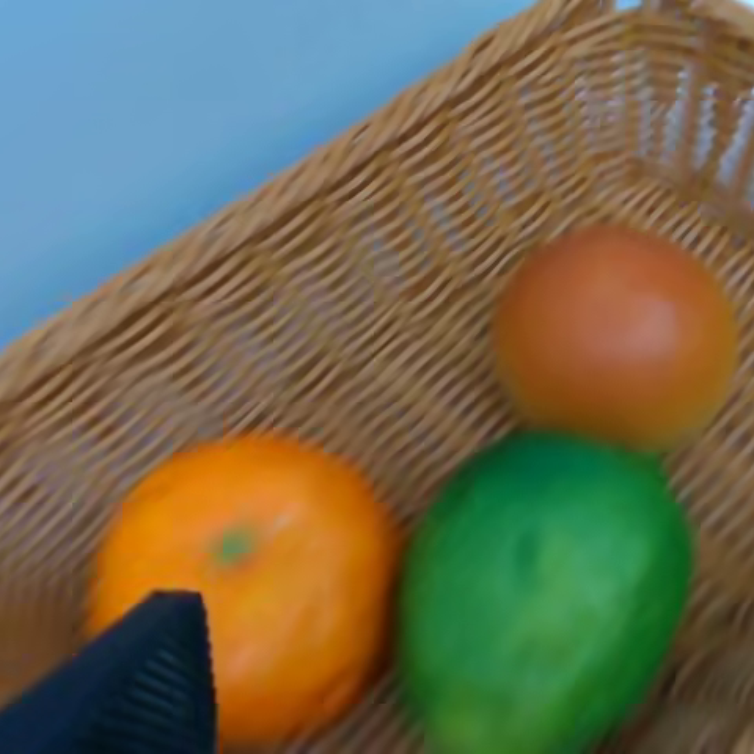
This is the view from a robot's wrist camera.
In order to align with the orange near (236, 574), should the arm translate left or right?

left

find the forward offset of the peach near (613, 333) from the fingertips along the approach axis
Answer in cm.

13.2 centimeters

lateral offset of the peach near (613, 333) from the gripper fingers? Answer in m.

right by 0.032 meters

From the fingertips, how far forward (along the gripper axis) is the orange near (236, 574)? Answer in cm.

7.7 centimeters

